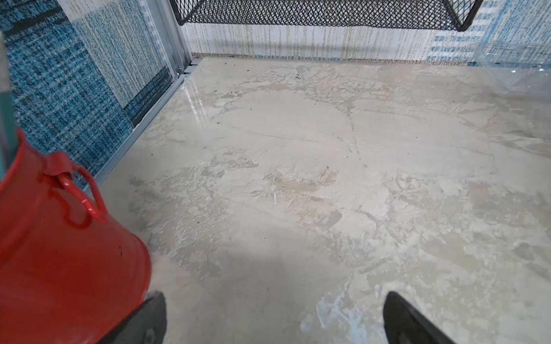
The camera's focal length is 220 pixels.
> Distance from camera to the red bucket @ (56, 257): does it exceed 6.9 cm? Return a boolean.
True
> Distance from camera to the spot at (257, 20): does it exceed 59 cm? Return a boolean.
False
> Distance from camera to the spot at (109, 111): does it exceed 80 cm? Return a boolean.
False
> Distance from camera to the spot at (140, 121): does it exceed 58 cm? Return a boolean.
False
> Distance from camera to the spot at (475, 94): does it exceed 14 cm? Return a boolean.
True
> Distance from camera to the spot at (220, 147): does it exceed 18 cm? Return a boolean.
True
